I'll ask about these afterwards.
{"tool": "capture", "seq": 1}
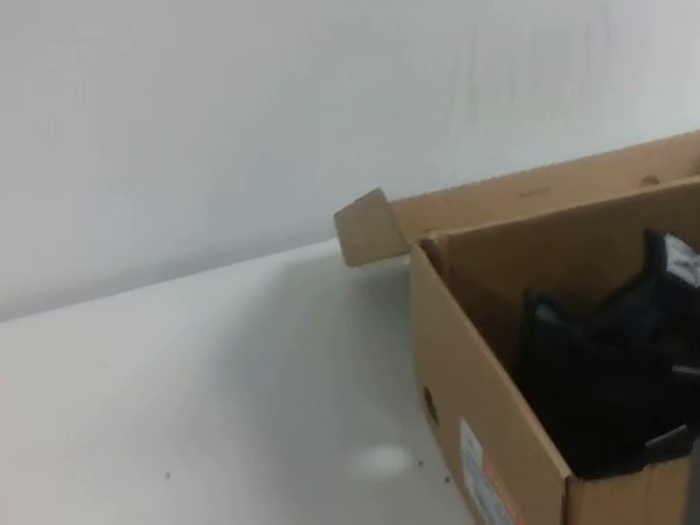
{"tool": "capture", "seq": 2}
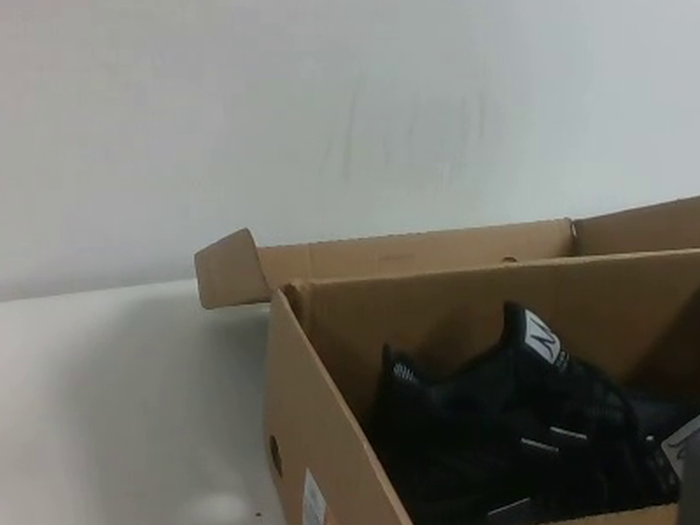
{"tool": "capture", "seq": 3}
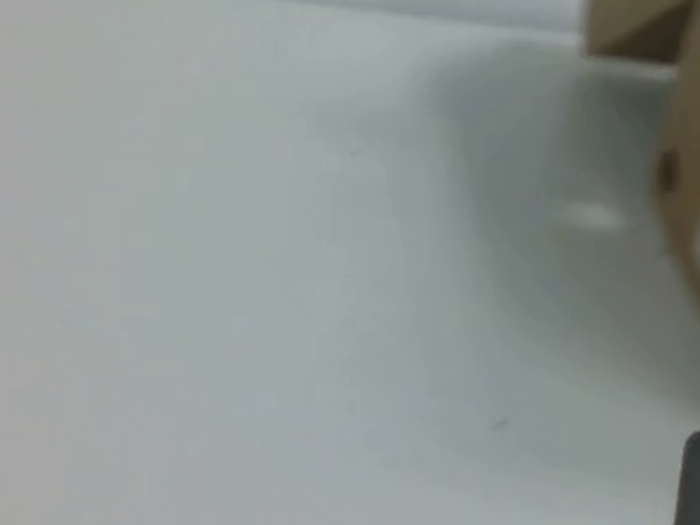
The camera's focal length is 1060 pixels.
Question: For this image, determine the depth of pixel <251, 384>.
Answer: 41.2 centimetres.

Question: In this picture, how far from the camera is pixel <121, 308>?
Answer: 43.8 centimetres.

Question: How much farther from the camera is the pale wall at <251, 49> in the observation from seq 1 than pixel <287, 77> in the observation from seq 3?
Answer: 10.7 centimetres.

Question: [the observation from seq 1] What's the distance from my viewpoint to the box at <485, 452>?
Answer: 53.9 centimetres.

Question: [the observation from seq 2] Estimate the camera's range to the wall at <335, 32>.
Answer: 77.4 centimetres.

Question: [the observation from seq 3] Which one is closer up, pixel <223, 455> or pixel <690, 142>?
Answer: Pixel <223, 455>.

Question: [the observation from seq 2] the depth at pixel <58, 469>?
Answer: 62.8 centimetres.

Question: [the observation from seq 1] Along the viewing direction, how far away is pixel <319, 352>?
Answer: 73.7 centimetres.

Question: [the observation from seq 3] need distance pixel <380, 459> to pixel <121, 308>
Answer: 12.8 centimetres.

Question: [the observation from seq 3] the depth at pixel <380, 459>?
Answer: 38.7 centimetres.

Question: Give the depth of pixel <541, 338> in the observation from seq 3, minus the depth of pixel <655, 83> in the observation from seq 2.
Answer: -45.5 centimetres.

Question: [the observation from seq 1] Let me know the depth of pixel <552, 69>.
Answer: 85.5 centimetres.

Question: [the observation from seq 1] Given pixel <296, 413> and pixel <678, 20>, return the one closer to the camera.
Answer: Pixel <296, 413>.

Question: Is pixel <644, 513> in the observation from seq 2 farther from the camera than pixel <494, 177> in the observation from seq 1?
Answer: Nope.

